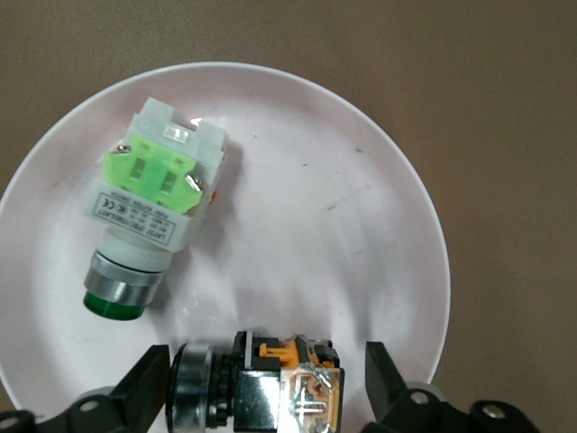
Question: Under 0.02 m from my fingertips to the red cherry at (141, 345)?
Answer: This image doesn't seem to have a red cherry in it.

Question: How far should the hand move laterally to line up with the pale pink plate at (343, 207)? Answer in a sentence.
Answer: The lateral offset of the pale pink plate at (343, 207) from the gripper fingertips is 0.033 m to the right.

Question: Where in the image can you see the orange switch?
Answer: (262, 389)

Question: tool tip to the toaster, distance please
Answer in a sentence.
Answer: The camera can't see the toaster from here.

